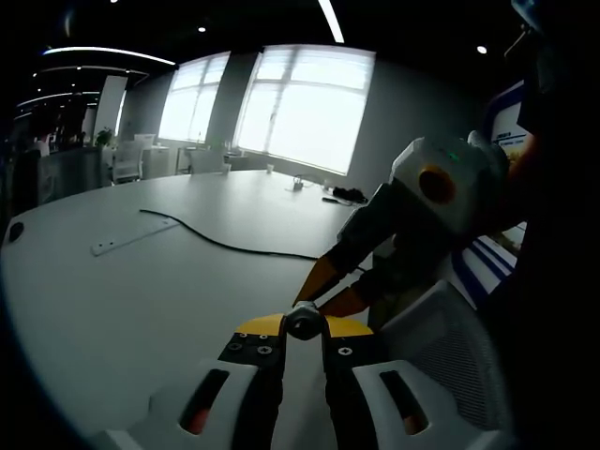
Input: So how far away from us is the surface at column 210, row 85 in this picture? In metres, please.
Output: 2.921 m
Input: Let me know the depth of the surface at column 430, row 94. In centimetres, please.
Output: 172.2 cm
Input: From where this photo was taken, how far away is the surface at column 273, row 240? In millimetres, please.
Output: 600 mm
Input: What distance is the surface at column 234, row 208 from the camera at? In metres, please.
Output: 0.767 m
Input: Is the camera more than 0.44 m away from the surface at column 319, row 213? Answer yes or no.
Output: yes
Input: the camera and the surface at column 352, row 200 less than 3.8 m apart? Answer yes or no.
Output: yes
